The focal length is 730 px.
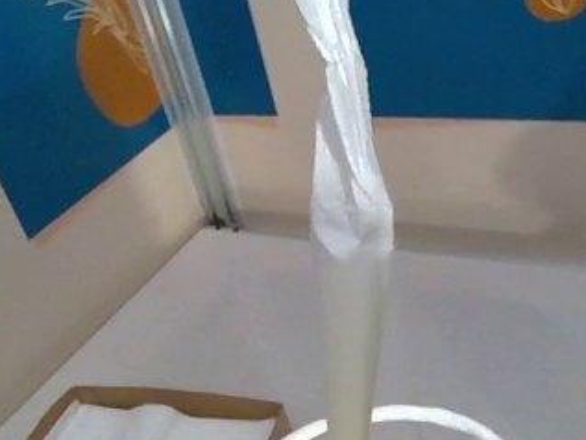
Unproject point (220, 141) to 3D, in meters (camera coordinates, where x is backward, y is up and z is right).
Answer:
(-0.965, 0.103, -0.094)

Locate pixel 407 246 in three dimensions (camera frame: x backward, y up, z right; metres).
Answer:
(-0.895, -0.033, 0.142)

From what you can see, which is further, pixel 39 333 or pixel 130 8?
pixel 130 8

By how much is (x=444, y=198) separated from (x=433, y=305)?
0.550ft

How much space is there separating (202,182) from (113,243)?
0.547 ft

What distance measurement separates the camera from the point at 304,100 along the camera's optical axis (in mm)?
863

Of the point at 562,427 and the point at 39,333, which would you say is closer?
the point at 562,427

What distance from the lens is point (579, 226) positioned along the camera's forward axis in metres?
0.77

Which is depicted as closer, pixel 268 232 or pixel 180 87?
pixel 180 87

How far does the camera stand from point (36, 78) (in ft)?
2.49

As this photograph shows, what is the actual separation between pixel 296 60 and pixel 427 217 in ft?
0.79

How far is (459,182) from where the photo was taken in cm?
81.6

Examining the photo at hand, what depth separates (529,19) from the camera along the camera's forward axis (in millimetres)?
678

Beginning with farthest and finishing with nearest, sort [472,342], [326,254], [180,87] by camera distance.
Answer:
1. [180,87]
2. [472,342]
3. [326,254]

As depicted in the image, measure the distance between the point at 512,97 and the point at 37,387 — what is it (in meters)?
0.58

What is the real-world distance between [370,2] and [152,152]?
1.091ft

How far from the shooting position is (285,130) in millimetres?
903

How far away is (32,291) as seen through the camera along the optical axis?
77.3 centimetres

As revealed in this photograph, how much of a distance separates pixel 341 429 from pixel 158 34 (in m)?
0.86

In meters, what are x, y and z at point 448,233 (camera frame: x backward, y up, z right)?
(-0.865, -0.017, 0.187)

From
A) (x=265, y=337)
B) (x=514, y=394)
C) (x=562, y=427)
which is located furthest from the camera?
(x=265, y=337)

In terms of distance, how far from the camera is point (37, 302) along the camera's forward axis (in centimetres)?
78.1

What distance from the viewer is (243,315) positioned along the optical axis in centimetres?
78.0
